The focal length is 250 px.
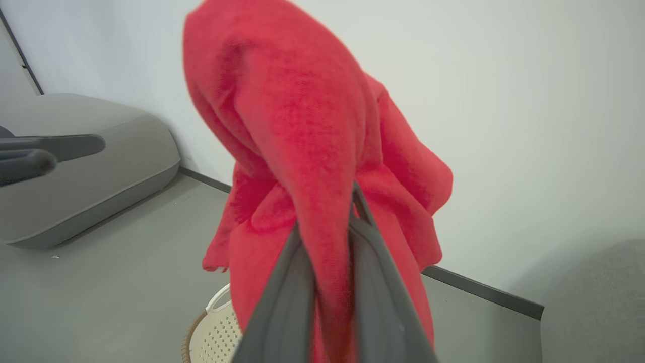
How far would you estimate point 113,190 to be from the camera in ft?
2.770

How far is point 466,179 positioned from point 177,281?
75.5 centimetres

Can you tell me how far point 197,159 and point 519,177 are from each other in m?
1.027

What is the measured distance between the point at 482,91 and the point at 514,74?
0.146ft

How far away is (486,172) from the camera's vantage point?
0.438 meters

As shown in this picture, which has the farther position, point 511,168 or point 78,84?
point 78,84

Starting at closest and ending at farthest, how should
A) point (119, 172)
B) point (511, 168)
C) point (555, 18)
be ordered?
1. point (555, 18)
2. point (511, 168)
3. point (119, 172)

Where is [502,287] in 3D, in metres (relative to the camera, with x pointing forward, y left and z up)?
(0.521, -0.387, -0.230)

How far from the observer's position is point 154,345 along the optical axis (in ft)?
1.721

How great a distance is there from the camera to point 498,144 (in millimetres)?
406

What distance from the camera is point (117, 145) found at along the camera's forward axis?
83.4 centimetres

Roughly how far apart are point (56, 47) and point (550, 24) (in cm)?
184.9

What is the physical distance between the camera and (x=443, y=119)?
43.7 cm

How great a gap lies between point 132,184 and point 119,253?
0.844 ft

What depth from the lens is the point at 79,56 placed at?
104.5cm

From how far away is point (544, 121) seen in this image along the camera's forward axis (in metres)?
0.356

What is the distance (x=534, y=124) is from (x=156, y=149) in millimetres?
1138

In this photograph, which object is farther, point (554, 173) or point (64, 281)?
point (64, 281)

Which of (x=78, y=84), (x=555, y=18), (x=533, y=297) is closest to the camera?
(x=555, y=18)

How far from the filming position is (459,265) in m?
0.560

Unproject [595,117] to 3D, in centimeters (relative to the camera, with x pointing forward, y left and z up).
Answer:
(32.0, -37.4, 8.5)

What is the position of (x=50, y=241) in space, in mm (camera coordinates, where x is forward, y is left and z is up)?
(731, 850, -192)
